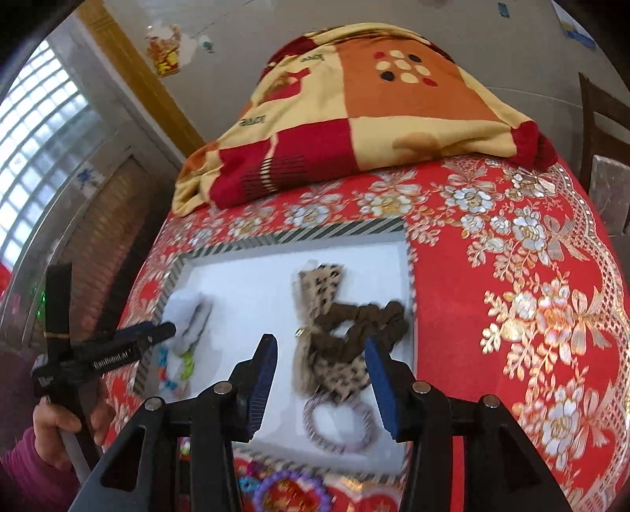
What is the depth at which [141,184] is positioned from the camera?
0.54 m

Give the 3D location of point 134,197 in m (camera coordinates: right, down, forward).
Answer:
(-0.531, -0.238, 0.528)

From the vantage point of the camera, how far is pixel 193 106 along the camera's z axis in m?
0.58

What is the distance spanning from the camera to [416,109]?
0.914ft

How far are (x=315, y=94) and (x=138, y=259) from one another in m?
0.61

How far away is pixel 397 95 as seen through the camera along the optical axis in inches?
11.52

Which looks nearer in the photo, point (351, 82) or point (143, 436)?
point (143, 436)

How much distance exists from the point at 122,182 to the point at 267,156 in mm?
488

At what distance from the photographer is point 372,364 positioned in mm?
106

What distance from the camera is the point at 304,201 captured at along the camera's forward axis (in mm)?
345

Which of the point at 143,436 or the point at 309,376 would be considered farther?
the point at 309,376

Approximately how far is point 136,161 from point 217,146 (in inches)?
14.35

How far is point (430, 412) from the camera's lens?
0.202 ft

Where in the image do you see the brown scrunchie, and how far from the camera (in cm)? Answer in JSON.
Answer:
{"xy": [366, 319], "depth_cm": 19.6}

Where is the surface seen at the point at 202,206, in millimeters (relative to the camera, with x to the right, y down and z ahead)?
(-248, -158, 471)

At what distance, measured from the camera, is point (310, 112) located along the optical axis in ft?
1.11

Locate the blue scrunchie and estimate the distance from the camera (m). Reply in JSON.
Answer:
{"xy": [189, 315], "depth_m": 0.266}

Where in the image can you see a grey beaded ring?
[338,423]

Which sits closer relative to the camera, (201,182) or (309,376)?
(309,376)

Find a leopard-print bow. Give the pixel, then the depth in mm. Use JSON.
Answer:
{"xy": [319, 288], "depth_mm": 228}

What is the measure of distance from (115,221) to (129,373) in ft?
1.41
